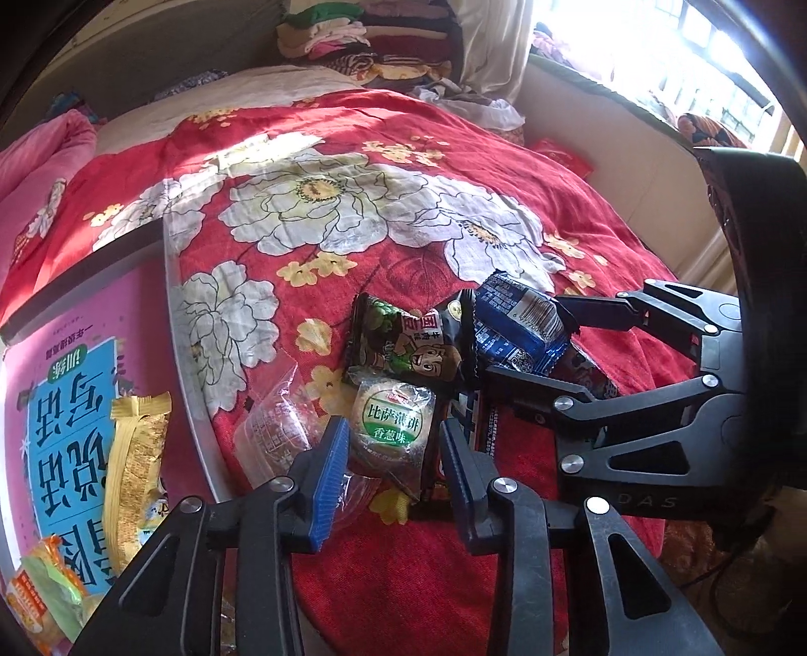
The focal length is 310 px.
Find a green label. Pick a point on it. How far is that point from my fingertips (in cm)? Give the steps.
Where the fingertips would meet: pixel (396, 427), depth ≈ 13.1 cm
Green label: pixel (391, 422), depth ≈ 12.1 cm
Forward = object depth - fingertip depth = 12.1 - 13.1 = -1.0 cm
Right of the fingertips ≈ -0.2 cm
Down from the fingertips ≈ -0.4 cm
Distance = √(forward² + right² + down²) = √((-1.0)² + (-0.2)² + (-0.4)²) = 1.1 cm
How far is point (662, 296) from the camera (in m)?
0.13
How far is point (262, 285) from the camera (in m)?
0.18
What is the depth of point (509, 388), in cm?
12.6
